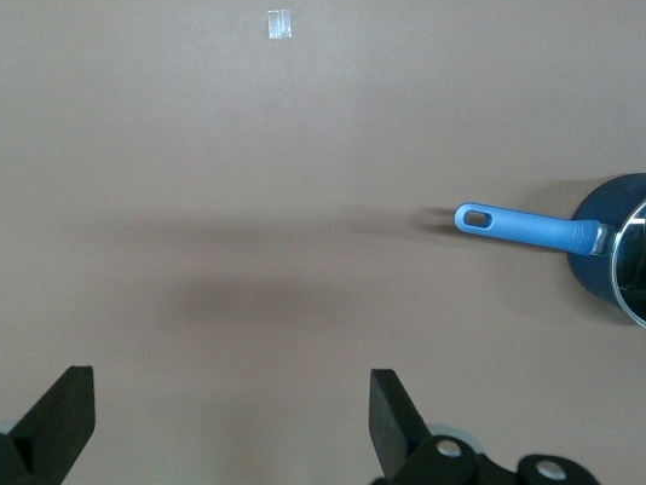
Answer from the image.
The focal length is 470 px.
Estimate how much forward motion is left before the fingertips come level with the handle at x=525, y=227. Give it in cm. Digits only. 29.0
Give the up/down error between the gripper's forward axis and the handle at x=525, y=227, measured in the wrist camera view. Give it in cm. up: 1.0
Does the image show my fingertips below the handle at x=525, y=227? yes
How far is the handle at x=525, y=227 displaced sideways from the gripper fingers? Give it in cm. right: 26.5
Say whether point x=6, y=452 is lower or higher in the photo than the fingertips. lower
